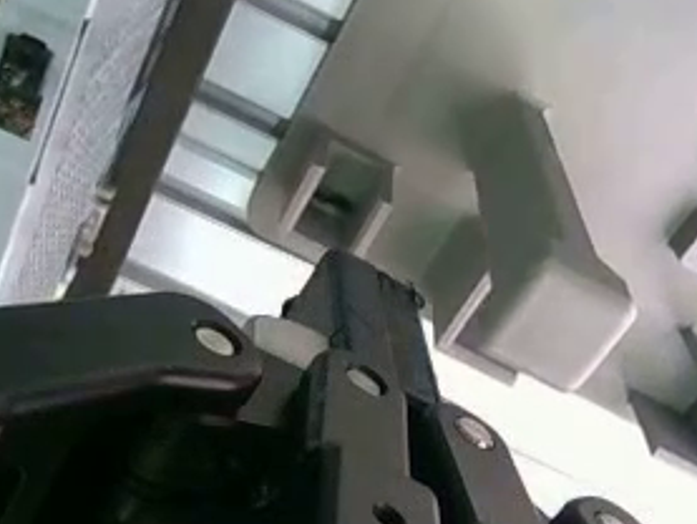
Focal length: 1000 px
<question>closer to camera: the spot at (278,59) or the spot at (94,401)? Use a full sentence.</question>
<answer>Looking at the spot at (278,59) and the spot at (94,401), the camera sits closer to the spot at (94,401).</answer>
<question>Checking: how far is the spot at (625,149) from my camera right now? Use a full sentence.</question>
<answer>The distance from the camera to the spot at (625,149) is 36.2 cm.</answer>
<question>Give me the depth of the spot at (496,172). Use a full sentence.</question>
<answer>Measured from the camera, the spot at (496,172) is 33.2 cm away.</answer>
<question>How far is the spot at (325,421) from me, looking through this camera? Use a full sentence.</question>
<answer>Looking through the camera, the spot at (325,421) is about 10.7 cm away.</answer>
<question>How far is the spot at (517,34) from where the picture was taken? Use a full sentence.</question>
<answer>The range from the camera to the spot at (517,34) is 34.7 cm.</answer>
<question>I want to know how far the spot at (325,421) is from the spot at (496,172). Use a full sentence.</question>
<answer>The direct distance between the spot at (325,421) and the spot at (496,172) works out to 23.5 cm.</answer>
